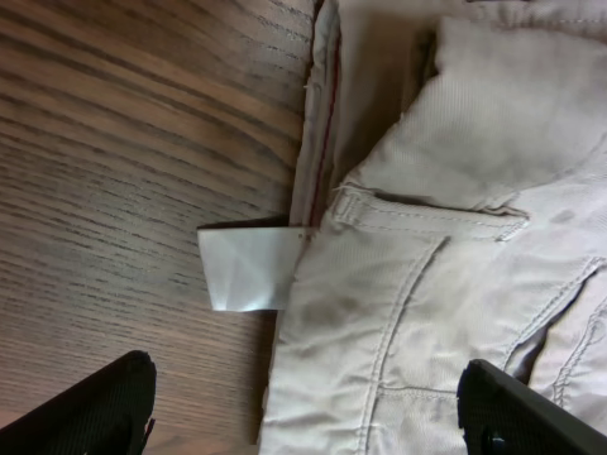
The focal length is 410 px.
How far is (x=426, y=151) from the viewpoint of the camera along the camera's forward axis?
121 millimetres

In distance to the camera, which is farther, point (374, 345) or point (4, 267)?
point (374, 345)

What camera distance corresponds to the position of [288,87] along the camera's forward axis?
12.2 centimetres

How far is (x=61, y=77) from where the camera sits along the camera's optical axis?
0.113m

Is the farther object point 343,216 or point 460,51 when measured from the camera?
point 343,216

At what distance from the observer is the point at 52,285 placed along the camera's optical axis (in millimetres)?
145

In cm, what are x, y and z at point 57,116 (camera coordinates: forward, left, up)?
(11.8, 7.0, 3.2)

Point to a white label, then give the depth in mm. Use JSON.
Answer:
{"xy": [243, 267], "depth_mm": 151}

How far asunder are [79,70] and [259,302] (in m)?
0.098

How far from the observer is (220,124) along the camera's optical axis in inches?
4.90

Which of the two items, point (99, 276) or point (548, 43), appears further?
point (99, 276)

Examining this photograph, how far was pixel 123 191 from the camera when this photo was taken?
0.431 feet

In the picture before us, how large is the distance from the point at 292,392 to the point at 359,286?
0.059 m

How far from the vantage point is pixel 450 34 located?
0.106 metres

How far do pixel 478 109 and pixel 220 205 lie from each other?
8.4cm

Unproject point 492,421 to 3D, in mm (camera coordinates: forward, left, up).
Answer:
(79, -37, -38)

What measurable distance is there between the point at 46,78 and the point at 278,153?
2.66 inches

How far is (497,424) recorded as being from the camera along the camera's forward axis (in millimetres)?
77
